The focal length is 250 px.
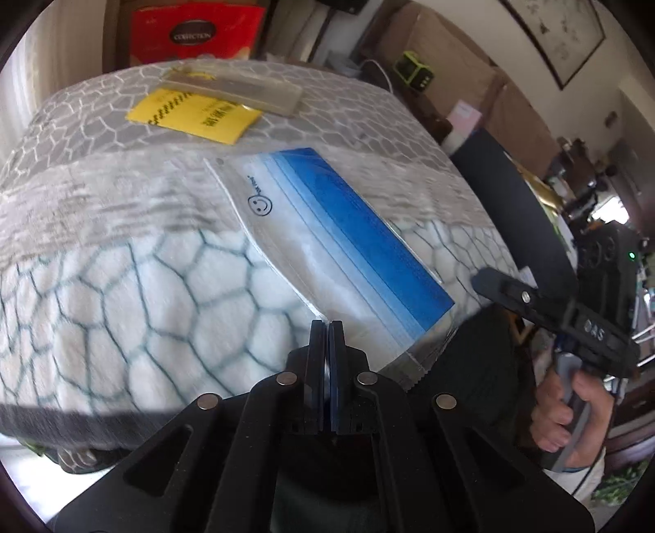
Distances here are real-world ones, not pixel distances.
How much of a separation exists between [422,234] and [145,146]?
0.808ft

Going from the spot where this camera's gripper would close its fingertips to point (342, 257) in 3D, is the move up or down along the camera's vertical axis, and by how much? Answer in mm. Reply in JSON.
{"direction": "up", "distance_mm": 39}

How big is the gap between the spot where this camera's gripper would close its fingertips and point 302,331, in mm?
12

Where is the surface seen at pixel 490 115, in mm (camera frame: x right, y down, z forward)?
(919, -826, 1003)

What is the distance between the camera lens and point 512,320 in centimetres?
31.9

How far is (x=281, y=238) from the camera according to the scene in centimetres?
14.6

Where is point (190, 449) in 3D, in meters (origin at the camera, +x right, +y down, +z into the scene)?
(-0.034, 0.046, 0.043)

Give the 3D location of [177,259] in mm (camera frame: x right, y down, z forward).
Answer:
(-83, -2, 124)

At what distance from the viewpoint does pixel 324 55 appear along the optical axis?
86.7cm

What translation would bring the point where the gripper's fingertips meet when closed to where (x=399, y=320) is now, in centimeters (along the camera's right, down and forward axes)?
(4.1, -0.4, 0.2)

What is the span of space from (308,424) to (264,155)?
0.588ft

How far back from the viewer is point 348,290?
0.136m

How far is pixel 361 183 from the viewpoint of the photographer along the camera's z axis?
0.697 feet

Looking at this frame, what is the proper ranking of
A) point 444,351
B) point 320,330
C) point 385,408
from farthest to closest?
point 444,351, point 320,330, point 385,408

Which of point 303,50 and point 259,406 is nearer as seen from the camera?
point 259,406

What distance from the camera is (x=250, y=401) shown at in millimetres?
65

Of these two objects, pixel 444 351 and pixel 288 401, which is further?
pixel 444 351

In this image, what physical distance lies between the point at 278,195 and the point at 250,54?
64.4 centimetres

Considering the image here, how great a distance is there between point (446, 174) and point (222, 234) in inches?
11.70

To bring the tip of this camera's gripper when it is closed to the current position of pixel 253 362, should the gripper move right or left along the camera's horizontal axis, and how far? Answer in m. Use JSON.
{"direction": "left", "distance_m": 0.035}

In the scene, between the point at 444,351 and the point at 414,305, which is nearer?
the point at 414,305

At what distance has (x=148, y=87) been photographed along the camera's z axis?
0.575 ft

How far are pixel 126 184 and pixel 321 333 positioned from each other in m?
0.164

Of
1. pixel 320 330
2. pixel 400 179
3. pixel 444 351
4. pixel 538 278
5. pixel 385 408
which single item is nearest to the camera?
pixel 385 408

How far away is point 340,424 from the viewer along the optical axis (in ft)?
0.208

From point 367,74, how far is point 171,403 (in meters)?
1.024

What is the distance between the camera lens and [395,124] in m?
0.318
